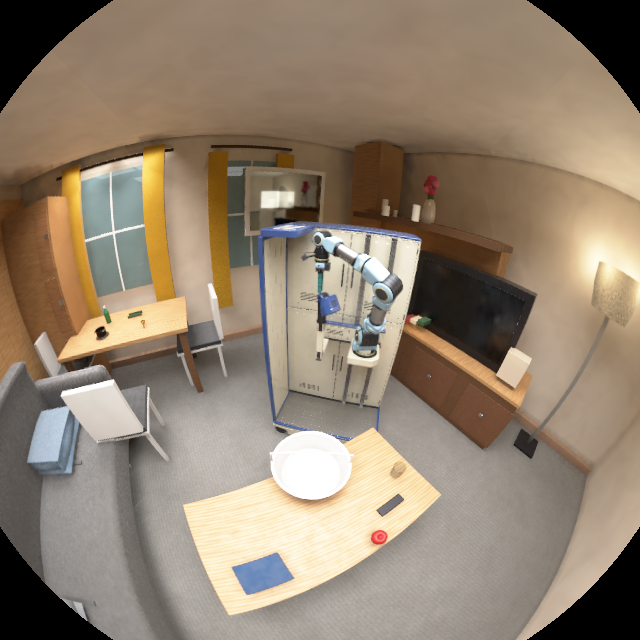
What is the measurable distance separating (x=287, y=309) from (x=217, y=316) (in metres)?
0.755

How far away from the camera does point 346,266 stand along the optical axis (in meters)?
1.250

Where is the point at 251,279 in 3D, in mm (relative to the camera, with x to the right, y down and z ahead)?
(-823, -487, 2648)

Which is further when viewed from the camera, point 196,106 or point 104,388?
point 196,106

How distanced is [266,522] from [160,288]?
7.432ft

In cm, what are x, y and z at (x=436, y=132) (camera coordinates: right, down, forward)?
(98.9, -159.2, 130.8)

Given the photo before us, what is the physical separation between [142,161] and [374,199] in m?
2.473

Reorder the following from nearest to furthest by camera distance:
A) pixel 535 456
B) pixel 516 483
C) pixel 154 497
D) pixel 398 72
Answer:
pixel 398 72 → pixel 154 497 → pixel 516 483 → pixel 535 456

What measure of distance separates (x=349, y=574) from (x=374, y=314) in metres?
1.481

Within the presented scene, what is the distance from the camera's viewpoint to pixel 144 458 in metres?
1.172

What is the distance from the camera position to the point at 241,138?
1.799 meters

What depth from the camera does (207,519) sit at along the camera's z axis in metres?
0.688

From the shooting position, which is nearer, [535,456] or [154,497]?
[154,497]

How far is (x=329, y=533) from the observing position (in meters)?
0.710

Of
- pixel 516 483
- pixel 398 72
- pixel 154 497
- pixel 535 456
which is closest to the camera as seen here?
pixel 398 72

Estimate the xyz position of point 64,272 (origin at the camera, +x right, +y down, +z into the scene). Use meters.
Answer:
(-2.276, -0.423, 1.087)

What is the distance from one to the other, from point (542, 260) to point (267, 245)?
220.6cm

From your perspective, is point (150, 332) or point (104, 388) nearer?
point (104, 388)

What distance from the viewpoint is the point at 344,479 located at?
2.894 feet

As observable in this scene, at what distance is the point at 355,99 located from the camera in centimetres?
102.6

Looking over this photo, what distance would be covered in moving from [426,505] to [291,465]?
743 millimetres

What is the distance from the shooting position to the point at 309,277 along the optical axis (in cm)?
133.1

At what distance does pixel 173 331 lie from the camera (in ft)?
4.956
